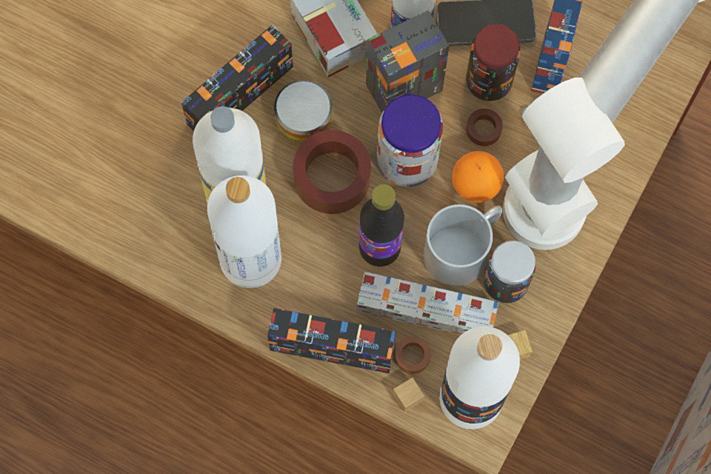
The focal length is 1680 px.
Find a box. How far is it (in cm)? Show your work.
Location: (556, 44)
Opposite edges: (543, 42), (570, 49)
Size in the image = √((570 - 543)² + (49 - 42)²) = 28 px
Physical size ≈ 3.9 cm
Depth = focal length · physical size / size in the image = 1680 · 3.9 / 28 = 234.0 cm
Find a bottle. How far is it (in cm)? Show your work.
Location: (227, 147)
Opposite edges: (196, 158), (260, 143)
Size in the image = √((260 - 196)² + (158 - 143)²) = 66 px
Physical size ≈ 8.6 cm
Depth = focal length · physical size / size in the image = 1680 · 8.6 / 66 = 218.9 cm
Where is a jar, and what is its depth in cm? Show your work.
Location: (409, 140)
Opposite edges: (377, 138), (440, 142)
Size in the image = √((440 - 377)² + (142 - 138)²) = 63 px
Physical size ≈ 8.5 cm
Depth = focal length · physical size / size in the image = 1680 · 8.5 / 63 = 226.7 cm
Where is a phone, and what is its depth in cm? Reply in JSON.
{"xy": [481, 14], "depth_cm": 250.2}
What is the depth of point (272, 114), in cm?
246.2
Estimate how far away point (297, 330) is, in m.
2.276
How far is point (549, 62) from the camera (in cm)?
236.3
